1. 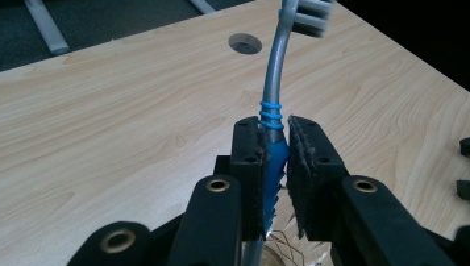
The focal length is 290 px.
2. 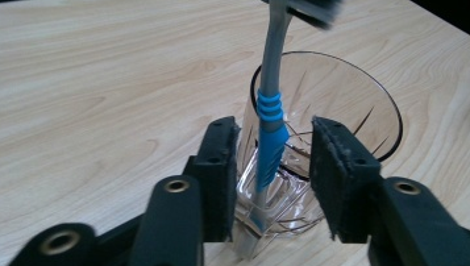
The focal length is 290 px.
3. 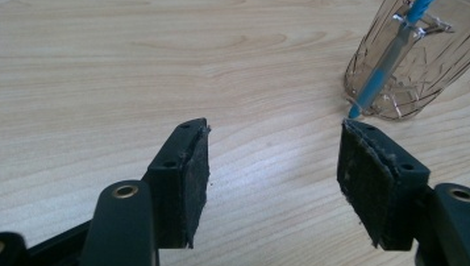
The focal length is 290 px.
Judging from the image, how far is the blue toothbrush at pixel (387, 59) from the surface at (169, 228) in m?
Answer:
0.164 m.
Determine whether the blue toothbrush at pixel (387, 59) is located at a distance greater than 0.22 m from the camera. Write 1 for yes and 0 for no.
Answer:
0
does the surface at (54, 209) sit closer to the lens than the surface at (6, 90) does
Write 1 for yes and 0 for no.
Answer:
1
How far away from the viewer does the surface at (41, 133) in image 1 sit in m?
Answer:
0.278 m.
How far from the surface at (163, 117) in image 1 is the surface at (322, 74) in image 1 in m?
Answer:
0.226 m.
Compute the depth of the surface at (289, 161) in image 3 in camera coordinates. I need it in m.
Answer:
0.187 m.
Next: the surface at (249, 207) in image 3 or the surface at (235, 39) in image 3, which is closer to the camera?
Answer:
The surface at (249, 207) in image 3.
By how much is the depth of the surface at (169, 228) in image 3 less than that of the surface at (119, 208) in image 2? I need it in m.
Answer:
0.117 m.
